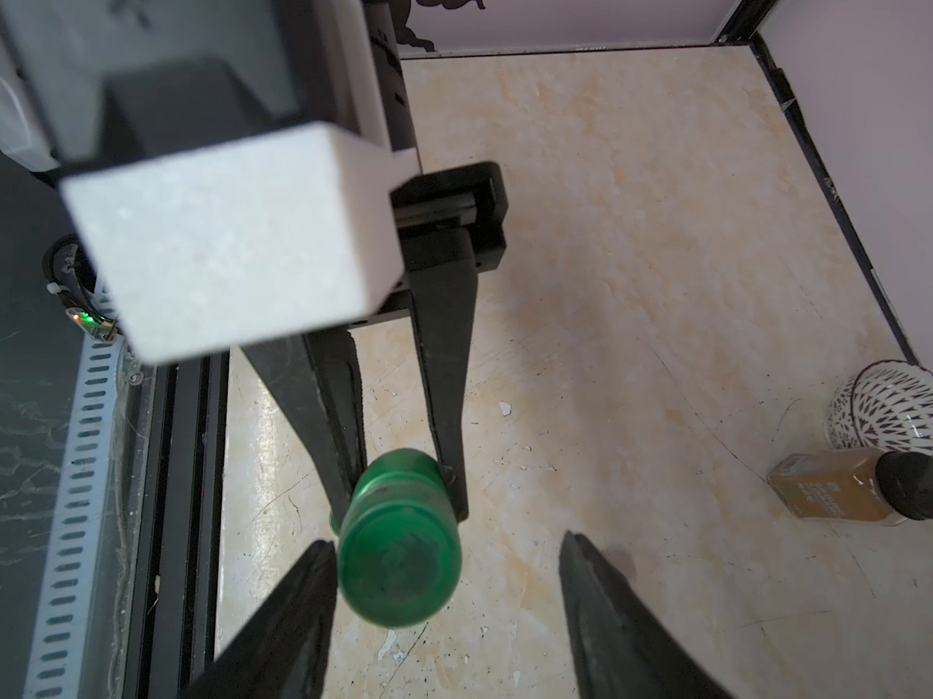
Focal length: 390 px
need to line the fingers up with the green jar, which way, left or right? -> Left.
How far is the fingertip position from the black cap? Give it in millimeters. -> 378 mm.
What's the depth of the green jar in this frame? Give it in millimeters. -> 101 mm.
